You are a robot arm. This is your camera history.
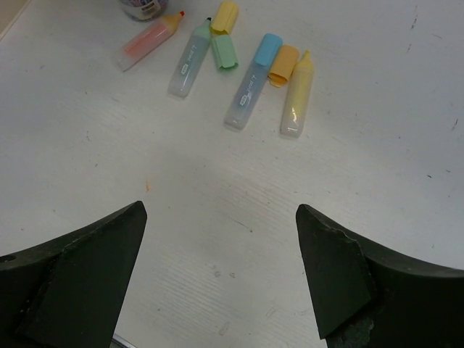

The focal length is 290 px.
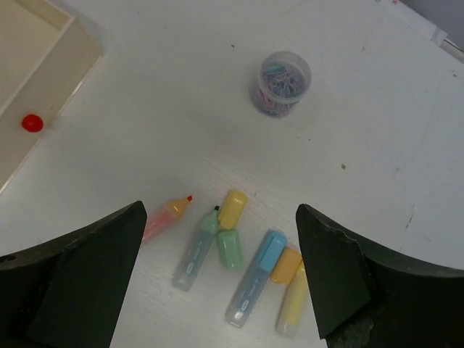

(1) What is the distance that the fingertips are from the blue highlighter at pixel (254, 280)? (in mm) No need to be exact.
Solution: ~209 millimeters
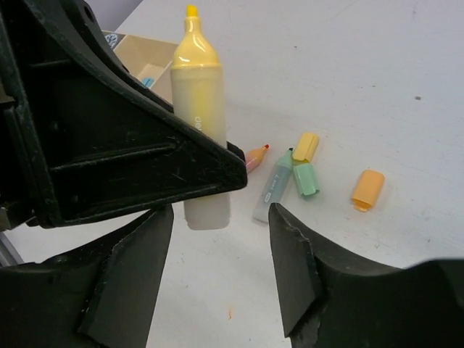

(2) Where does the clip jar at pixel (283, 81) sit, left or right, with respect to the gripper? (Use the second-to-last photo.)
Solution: right
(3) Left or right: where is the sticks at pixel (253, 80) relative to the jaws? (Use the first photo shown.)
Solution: right
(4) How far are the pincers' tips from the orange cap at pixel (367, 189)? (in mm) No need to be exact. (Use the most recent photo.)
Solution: ~216 millimeters
